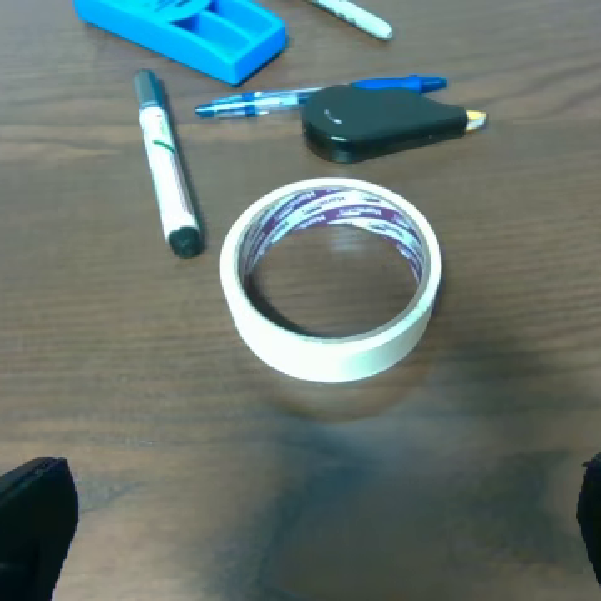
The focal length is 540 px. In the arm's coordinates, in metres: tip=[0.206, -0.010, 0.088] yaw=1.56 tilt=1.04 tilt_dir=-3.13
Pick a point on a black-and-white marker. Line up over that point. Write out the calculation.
Black-and-white marker: pixel (166, 162)
Where the gripper would land: (334, 578)
Gap right in the picture ~ -0.081 m
Gap up in the picture ~ 0.183 m
Picture right, in the arm's axes = (cos(yaw), sin(yaw)) = (cos(1.56), sin(1.56)) = (0.011, 1.000)
Picture up, in the arm's axes = (-sin(yaw), cos(yaw)) = (-1.000, 0.011)
Move = gap right * picture right + gap up * picture up = -0.081 * (0.011, 1.000) + 0.183 * (-1.000, 0.011) = (-0.184, -0.079) m
Target = tip + move = (0.206, -0.010) + (-0.184, -0.079) = (0.022, -0.089) m
Length of the move = sqrt((-0.184)**2 + (-0.079)**2) = 0.200 m
Lined up already (within 0.02 m)? 0.200 >= 0.02, so no
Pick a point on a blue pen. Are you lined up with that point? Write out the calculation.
Blue pen: pixel (277, 102)
Where the gripper would land: (334, 578)
Gap right in the picture ~ -0.029 m
Gap up in the picture ~ 0.240 m
Picture right, in the arm's axes = (cos(yaw), sin(yaw)) = (cos(1.56), sin(1.56)) = (0.011, 1.000)
Picture up, in the arm's axes = (-sin(yaw), cos(yaw)) = (-1.000, 0.011)
Move = gap right * picture right + gap up * picture up = -0.029 * (0.011, 1.000) + 0.240 * (-1.000, 0.011) = (-0.240, -0.026) m
Target = tip + move = (0.206, -0.010) + (-0.240, -0.026) = (-0.034, -0.036) m
Length of the move = sqrt((-0.240)**2 + (-0.026)**2) = 0.241 m
Lined up (within 0.02 m)? 0.241 >= 0.02, so no
